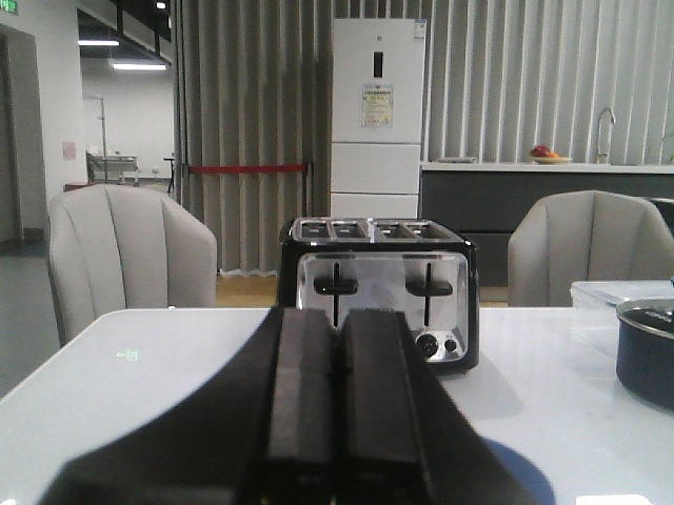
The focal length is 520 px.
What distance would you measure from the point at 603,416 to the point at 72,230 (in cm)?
131.3

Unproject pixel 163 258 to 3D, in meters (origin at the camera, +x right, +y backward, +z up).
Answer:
(-0.538, -1.601, -0.090)

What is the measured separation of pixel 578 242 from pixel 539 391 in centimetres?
119.6

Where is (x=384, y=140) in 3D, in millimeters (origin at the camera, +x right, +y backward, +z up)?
(301, -3299, 568)

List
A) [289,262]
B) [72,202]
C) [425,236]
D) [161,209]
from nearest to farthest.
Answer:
1. [289,262]
2. [425,236]
3. [72,202]
4. [161,209]

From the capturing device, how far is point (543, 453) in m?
0.500

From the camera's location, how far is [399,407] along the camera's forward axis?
8.3 centimetres

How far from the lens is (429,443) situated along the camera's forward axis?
7.5 cm

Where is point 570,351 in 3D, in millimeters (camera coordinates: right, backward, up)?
(335, -750, -177)

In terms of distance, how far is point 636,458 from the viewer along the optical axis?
19.45 inches

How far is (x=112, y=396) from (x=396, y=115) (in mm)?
2891

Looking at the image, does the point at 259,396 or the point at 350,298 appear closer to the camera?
the point at 259,396

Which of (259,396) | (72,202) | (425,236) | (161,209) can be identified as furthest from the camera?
(161,209)

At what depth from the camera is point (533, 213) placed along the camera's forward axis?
1716mm

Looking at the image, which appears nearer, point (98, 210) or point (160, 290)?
point (98, 210)

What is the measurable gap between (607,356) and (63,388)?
0.717m

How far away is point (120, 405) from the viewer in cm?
57.8

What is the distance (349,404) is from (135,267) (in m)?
1.608

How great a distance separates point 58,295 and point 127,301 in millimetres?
254

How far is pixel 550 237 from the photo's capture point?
1.696m

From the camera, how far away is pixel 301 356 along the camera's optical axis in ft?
0.322

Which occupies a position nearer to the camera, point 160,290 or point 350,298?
point 350,298

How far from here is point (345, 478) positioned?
0.071 m
